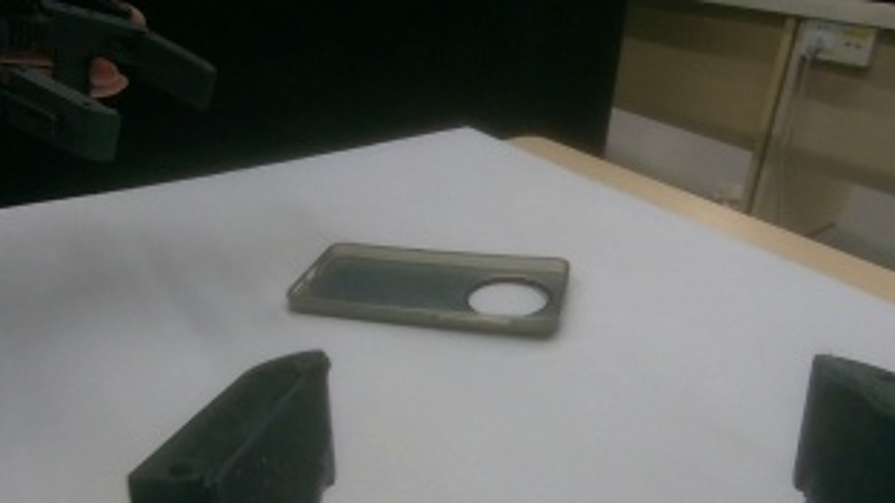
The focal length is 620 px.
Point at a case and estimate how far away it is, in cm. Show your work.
Pixel: (433, 287)
Endpoints: (297, 277), (565, 300)
Size in pixels = √((565 − 297)² + (300 − 277)²) = 269 px
Actual size ≈ 17.1 cm
Distance from the camera = focal length × actual size ÷ size in pixels = 620 × 17.1 ÷ 269 = 39.4 cm
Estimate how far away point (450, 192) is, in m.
0.53
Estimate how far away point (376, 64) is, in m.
1.09
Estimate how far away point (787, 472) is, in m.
0.27
